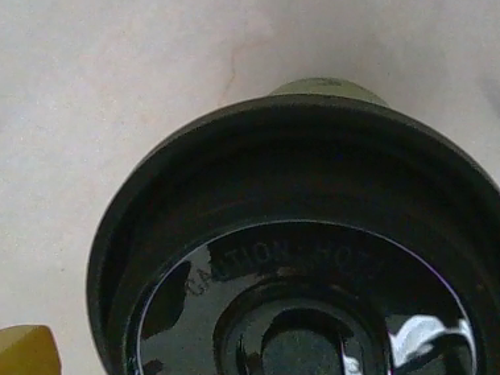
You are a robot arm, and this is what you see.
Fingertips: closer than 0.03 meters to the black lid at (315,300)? Yes.
